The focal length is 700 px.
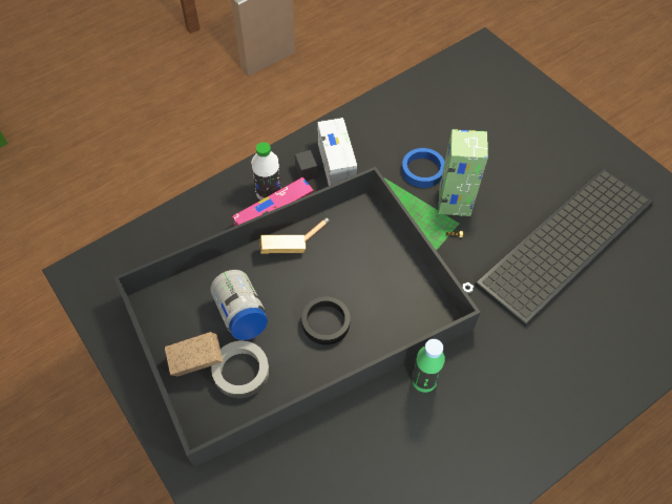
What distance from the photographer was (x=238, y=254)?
1485 millimetres

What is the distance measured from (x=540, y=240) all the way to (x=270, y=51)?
1.584 meters

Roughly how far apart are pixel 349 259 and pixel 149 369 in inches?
18.37

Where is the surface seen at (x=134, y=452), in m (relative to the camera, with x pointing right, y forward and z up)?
(-0.570, 1.943, -0.567)

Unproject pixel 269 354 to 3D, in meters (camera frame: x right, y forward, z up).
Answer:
(-0.131, 1.363, -0.202)

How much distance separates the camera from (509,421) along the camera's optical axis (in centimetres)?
130.1

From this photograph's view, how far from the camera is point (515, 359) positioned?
4.484 ft

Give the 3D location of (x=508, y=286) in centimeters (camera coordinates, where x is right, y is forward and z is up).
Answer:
(34.9, 143.3, -6.9)

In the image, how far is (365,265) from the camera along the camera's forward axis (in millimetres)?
1473

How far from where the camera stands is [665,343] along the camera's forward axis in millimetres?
1388

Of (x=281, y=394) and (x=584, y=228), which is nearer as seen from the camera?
(x=281, y=394)

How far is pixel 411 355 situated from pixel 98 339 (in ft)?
2.049

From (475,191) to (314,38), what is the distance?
5.292 feet

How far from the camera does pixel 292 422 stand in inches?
50.97

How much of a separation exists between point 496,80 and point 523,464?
95.5cm

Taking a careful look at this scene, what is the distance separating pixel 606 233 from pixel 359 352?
0.589 metres

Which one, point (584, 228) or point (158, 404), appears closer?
point (158, 404)

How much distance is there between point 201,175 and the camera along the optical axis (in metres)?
2.468

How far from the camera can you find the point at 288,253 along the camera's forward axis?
1.487 metres

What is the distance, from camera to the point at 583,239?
149.4 cm
